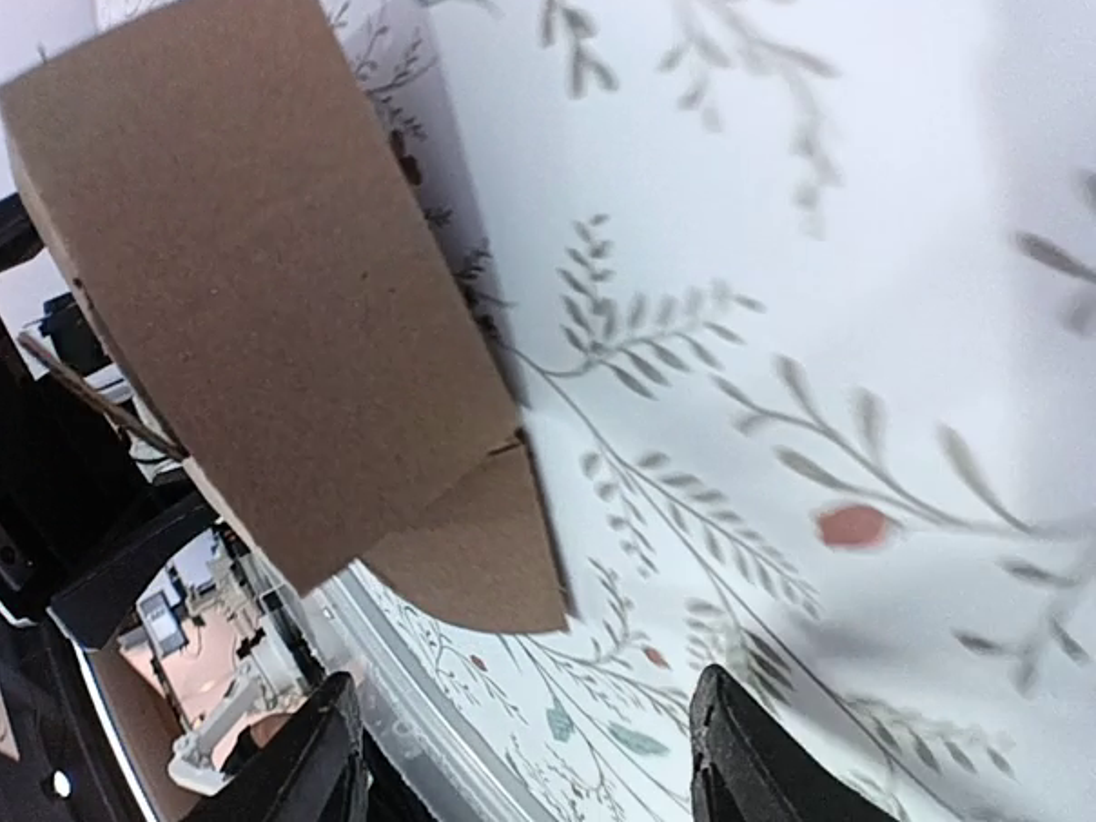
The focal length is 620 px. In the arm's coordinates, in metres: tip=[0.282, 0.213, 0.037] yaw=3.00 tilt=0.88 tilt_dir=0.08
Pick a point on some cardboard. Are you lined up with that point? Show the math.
Cardboard: pixel (222, 209)
Where the gripper would land if lowered straight down: (647, 603)
Offset right in the image ≈ -0.047 m
Offset up in the image ≈ 0.074 m
Image right, in the arm's axes = (cos(yaw), sin(yaw)) = (cos(3.00), sin(3.00)) = (-0.990, 0.141)
Image up, in the arm's axes = (-sin(yaw), cos(yaw)) = (-0.141, -0.990)
Move = offset right × image right + offset up × image up = -0.047 × (-0.990, 0.141) + 0.074 × (-0.141, -0.990) = (0.036, -0.080) m
Target = tip + move = (0.282, 0.213) + (0.036, -0.080) = (0.318, 0.133) m
Length of the move = √(0.036² + (-0.080)²) = 0.088 m
Lined up (within 0.02 m)? 0.088 ≥ 0.02, so no
